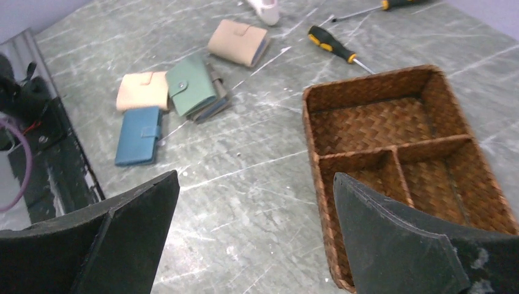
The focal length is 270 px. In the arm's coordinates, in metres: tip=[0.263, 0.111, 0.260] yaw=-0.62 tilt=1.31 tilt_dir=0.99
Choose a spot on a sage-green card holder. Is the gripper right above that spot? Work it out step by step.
Sage-green card holder: at (191, 92)
Where the gripper would land: (290, 234)
Gap right in the picture: about -0.157 m
Gap up in the picture: about 0.232 m
Picture right, in the arm's axes = (cos(yaw), sin(yaw)) = (cos(-0.62), sin(-0.62)) = (0.814, -0.581)
Picture up, in the arm's axes = (-sin(yaw), cos(yaw)) = (0.581, 0.814)
Move = gap right * picture right + gap up * picture up = -0.157 * (0.814, -0.581) + 0.232 * (0.581, 0.814) = (0.007, 0.280) m
New position = tip + move = (0.263, 0.111) + (0.007, 0.280) = (0.270, 0.391) m
Length of the move = sqrt(0.007^2 + 0.280^2) = 0.280 m
Lined up (within 0.02 m)? 0.280 >= 0.02, so no
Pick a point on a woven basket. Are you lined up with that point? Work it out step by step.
Woven basket: at (388, 131)
Where the gripper would land: (290, 234)
Gap right in the picture: about 0.158 m
Gap up in the picture: about 0.149 m
Picture right, in the arm's axes = (cos(yaw), sin(yaw)) = (cos(-0.62), sin(-0.62)) = (0.814, -0.581)
Picture up, in the arm's axes = (-sin(yaw), cos(yaw)) = (0.581, 0.814)
Move = gap right * picture right + gap up * picture up = 0.158 * (0.814, -0.581) + 0.149 * (0.581, 0.814) = (0.215, 0.029) m
New position = tip + move = (0.263, 0.111) + (0.215, 0.029) = (0.478, 0.140) m
Length of the move = sqrt(0.215^2 + 0.029^2) = 0.217 m
Lined up (within 0.02 m)? 0.217 >= 0.02, so no
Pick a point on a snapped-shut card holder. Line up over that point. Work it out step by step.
Snapped-shut card holder: at (238, 42)
Where the gripper would land: (290, 234)
Gap right in the picture: about -0.082 m
Gap up in the picture: about 0.348 m
Picture right, in the arm's axes = (cos(yaw), sin(yaw)) = (cos(-0.62), sin(-0.62)) = (0.814, -0.581)
Picture up, in the arm's axes = (-sin(yaw), cos(yaw)) = (0.581, 0.814)
Move = gap right * picture right + gap up * picture up = -0.082 * (0.814, -0.581) + 0.348 * (0.581, 0.814) = (0.135, 0.331) m
New position = tip + move = (0.263, 0.111) + (0.135, 0.331) = (0.398, 0.442) m
Length of the move = sqrt(0.135^2 + 0.331^2) = 0.357 m
Lined up before the move (within 0.02 m)? 0.357 >= 0.02, so no
